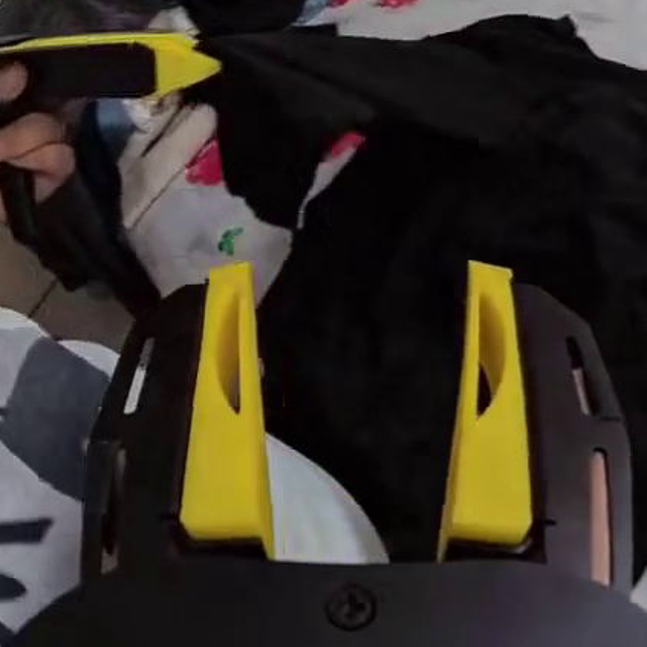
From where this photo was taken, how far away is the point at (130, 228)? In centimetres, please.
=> Approximately 58.8 cm.
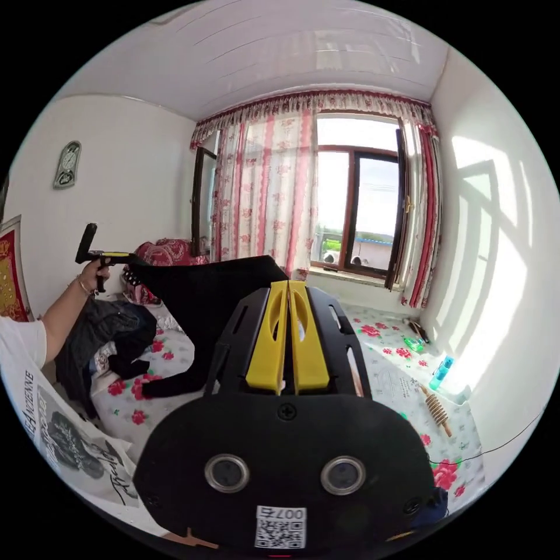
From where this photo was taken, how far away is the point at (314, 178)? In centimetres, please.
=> Approximately 141.3 cm.
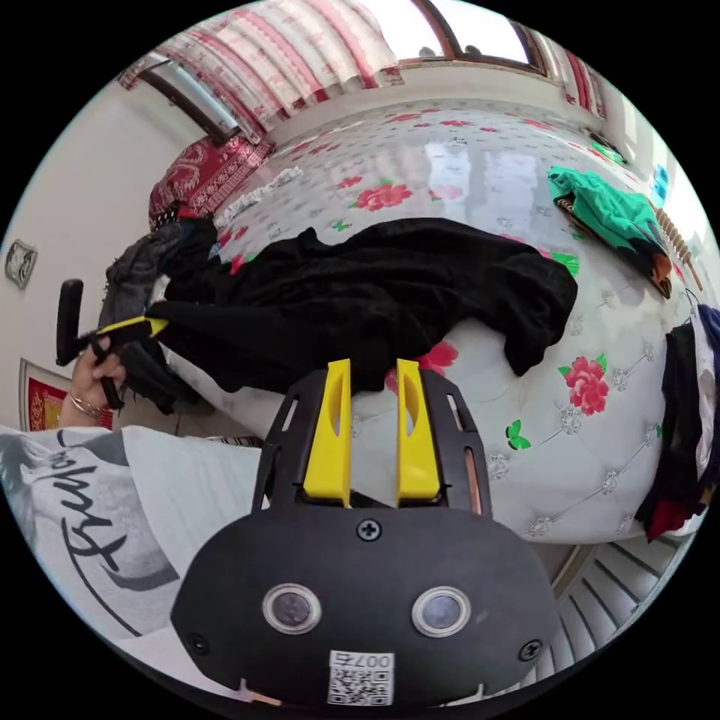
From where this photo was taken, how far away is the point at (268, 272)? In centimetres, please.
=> Approximately 42.9 cm.
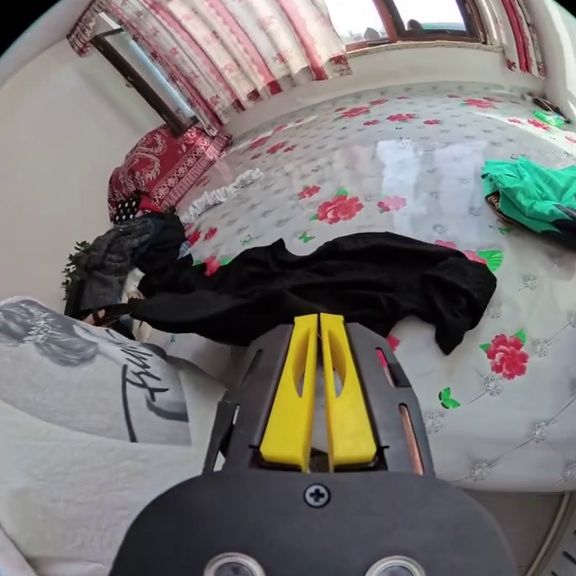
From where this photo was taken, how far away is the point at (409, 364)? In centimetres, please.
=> Approximately 32.0 cm.
